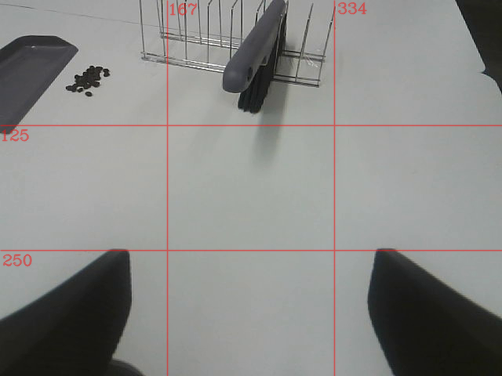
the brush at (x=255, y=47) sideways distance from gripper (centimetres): right: 1.2
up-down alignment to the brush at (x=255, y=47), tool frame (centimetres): up: 4.7
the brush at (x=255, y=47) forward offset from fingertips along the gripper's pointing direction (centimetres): 37.6
